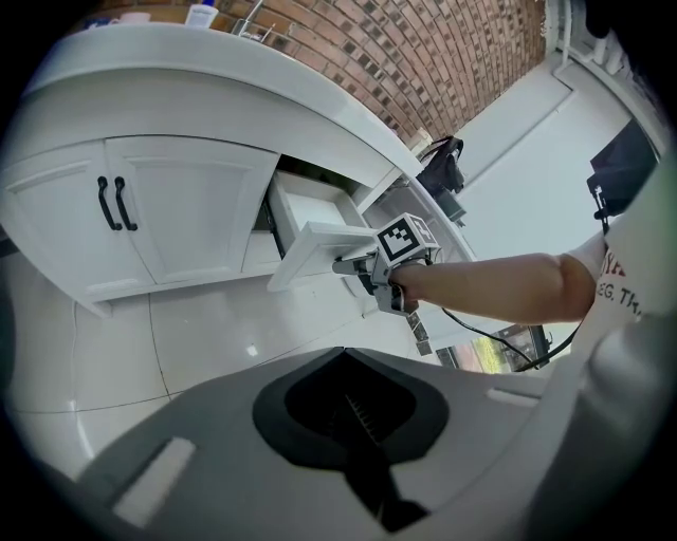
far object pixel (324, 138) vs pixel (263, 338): Pixel (263, 338).
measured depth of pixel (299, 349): 28.9 inches.
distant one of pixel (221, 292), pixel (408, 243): Pixel (221, 292).
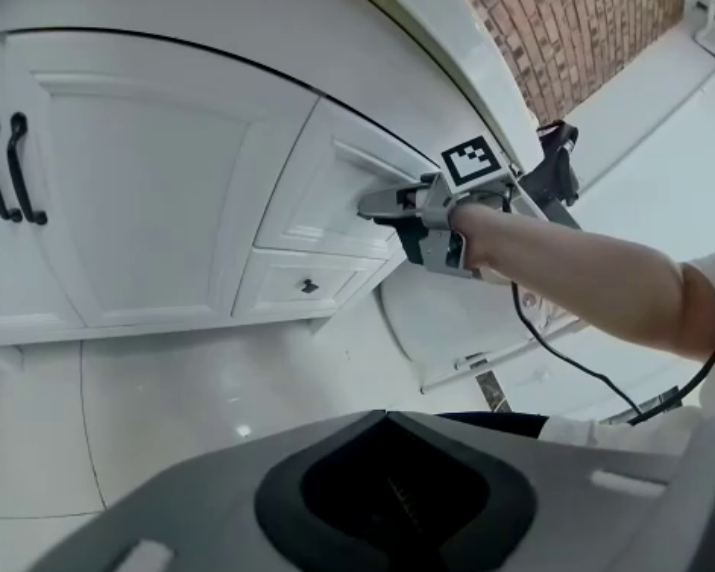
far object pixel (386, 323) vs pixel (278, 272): Pixel (386, 323).
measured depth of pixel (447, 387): 41.3 inches.
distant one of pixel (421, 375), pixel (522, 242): Pixel (421, 375).
